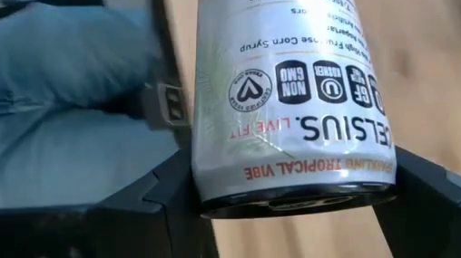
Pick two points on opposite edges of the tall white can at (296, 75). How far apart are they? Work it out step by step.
Real size ≈ 5.2 cm
Endpoints: (196, 75), (375, 75)
Size in the image = 375 - 196 = 179 px
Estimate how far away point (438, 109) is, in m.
0.311
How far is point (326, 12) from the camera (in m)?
0.082
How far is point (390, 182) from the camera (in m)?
0.073
